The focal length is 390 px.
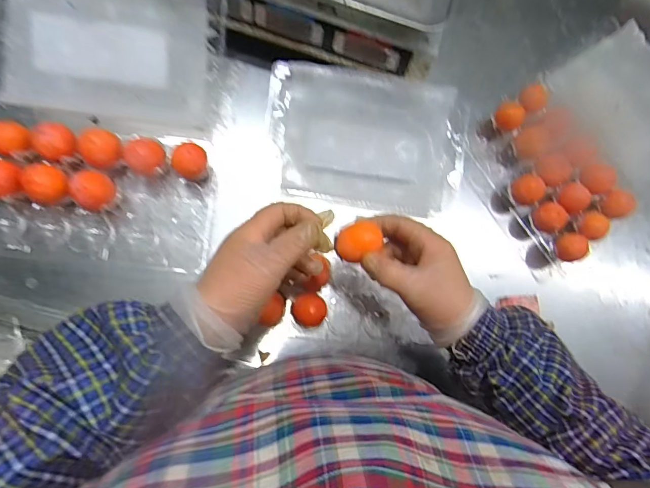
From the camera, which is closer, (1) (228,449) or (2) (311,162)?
(1) (228,449)

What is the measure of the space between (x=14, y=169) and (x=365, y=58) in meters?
0.389

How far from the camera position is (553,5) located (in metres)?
0.571

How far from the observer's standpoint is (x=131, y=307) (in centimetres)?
28.0

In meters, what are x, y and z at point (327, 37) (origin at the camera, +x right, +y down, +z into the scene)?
(0.006, -0.232, 0.461)

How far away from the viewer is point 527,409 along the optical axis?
30.6 centimetres

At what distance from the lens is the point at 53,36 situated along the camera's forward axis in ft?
1.497

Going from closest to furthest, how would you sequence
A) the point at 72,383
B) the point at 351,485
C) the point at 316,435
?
the point at 351,485 → the point at 316,435 → the point at 72,383

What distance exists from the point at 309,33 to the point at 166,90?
17.4cm

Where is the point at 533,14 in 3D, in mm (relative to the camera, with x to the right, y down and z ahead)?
(303, -329, 564)

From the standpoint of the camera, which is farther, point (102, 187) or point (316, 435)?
point (102, 187)

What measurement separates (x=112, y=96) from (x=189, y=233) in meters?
0.170

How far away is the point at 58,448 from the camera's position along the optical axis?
24.5 cm

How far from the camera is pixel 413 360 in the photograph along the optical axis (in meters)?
0.476

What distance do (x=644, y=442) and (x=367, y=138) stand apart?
406mm

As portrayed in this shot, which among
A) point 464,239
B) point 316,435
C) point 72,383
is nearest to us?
point 316,435

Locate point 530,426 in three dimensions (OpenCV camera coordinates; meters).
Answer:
(0.171, 0.151, 0.305)

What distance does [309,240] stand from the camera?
0.315 m

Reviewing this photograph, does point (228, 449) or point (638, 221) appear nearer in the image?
point (228, 449)

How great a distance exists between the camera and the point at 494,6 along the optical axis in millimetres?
561

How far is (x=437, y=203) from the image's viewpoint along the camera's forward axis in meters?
0.490

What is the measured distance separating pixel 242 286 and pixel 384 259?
0.377 feet

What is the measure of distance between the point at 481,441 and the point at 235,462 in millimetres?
134
